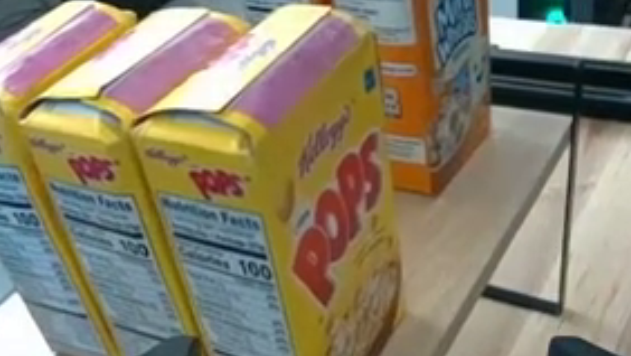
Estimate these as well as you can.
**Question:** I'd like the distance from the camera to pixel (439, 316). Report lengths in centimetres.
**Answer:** 28.6 cm.

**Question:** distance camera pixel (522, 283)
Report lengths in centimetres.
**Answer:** 50.0 cm.

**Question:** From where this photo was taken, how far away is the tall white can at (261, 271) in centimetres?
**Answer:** Not in the image.

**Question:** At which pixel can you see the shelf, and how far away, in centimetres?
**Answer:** (475, 263), 30.9 cm

